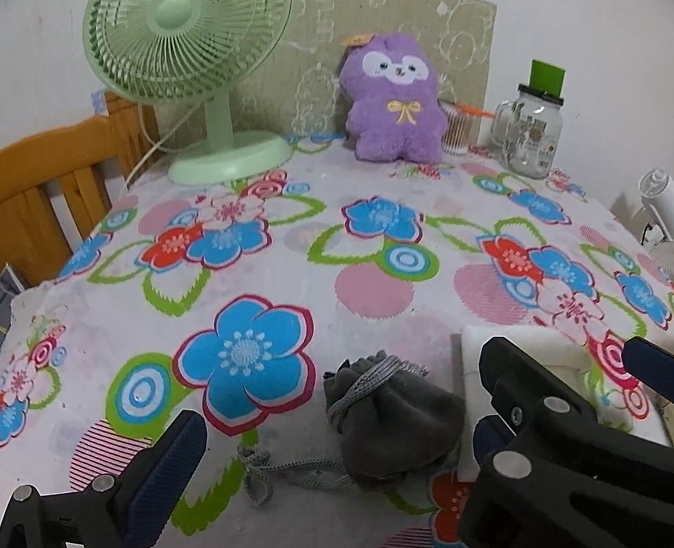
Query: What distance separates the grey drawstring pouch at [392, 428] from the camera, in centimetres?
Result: Roughly 11.5cm.
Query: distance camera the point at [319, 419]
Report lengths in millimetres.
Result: Roughly 150mm.
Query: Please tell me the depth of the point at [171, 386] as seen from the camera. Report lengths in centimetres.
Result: Roughly 16.1cm.
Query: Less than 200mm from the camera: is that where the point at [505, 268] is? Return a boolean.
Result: False
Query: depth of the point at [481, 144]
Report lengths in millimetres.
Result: Roughly 537mm.
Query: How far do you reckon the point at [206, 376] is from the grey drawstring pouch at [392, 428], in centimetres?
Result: Roughly 10.8cm.
